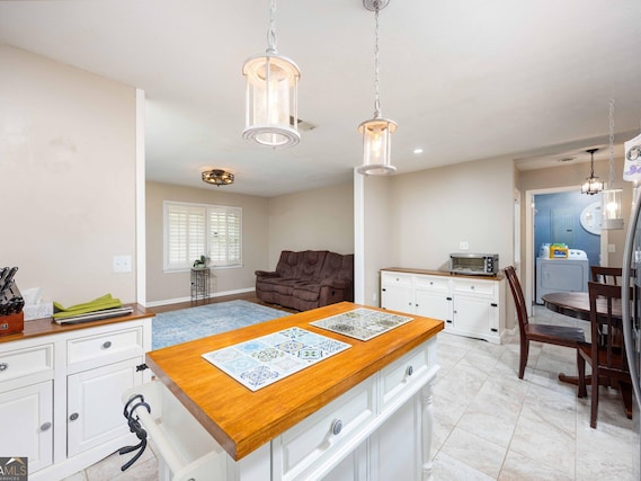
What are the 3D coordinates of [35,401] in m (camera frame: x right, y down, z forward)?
(-1.51, 0.85, 1.42)

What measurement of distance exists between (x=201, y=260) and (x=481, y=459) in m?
5.91

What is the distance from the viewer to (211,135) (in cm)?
312

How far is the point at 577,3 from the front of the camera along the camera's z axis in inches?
54.5

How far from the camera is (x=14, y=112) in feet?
5.27

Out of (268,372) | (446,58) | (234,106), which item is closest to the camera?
(268,372)

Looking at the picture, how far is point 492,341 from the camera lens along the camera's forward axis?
11.8 feet

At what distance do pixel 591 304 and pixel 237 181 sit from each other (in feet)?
17.9

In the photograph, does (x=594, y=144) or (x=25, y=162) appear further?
(x=594, y=144)

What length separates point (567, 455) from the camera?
178 cm

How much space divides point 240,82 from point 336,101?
31.6 inches

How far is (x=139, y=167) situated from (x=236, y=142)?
4.82 ft

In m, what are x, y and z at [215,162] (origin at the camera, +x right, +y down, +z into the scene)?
(-1.64, -1.22, 4.24)

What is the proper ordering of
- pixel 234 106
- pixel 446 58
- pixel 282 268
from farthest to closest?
1. pixel 282 268
2. pixel 234 106
3. pixel 446 58

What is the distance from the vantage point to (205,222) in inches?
254

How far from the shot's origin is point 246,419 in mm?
691

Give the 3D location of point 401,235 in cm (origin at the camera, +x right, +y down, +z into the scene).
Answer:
(145, -8, 490)

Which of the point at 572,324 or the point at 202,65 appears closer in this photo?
the point at 202,65

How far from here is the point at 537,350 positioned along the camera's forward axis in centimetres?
338

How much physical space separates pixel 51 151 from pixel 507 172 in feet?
15.8

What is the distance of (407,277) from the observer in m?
4.35

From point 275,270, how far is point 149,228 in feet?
9.84

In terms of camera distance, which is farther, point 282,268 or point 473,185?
point 282,268
